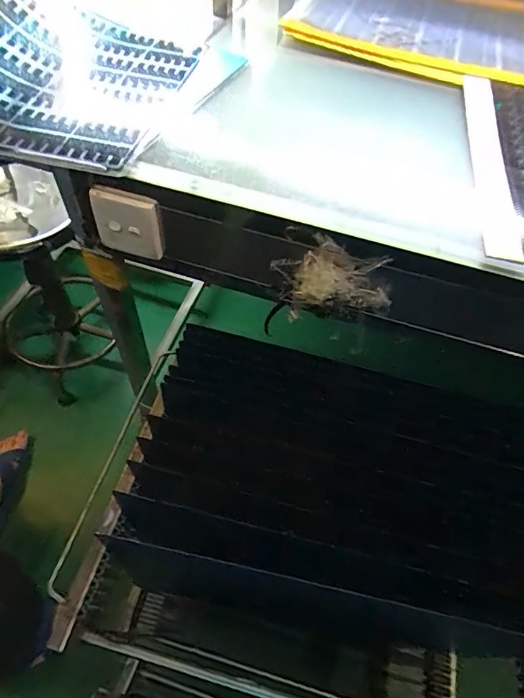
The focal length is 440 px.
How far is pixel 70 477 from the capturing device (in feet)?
4.241

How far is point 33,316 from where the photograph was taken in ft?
4.148

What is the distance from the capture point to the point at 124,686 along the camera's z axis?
0.687m

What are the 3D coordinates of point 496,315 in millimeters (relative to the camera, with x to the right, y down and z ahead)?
(285, -40, 532)

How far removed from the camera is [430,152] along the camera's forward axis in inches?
30.77

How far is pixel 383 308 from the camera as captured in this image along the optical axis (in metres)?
0.565

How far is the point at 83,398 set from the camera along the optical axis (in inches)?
52.13

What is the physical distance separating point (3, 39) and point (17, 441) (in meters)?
0.893

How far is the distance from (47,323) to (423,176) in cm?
106.5

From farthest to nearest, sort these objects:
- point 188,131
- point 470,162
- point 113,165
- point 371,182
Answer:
point 188,131 → point 371,182 → point 470,162 → point 113,165

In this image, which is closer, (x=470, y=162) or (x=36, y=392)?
(x=470, y=162)

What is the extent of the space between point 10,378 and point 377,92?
122.8 cm

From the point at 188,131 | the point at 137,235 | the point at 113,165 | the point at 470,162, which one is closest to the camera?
the point at 113,165

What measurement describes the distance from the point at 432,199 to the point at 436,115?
0.183 m

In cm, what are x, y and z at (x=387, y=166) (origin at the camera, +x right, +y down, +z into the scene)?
(25.1, -36.6, 87.5)

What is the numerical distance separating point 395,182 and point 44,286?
96.6 centimetres

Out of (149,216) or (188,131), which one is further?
(188,131)

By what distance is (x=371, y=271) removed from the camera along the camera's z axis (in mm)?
524

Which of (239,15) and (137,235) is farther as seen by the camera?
(239,15)

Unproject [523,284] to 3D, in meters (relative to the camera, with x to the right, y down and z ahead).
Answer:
(0.285, -0.070, 0.477)

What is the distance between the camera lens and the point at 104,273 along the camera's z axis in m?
0.723

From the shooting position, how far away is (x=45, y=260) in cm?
122.5

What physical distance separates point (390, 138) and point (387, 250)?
436 millimetres
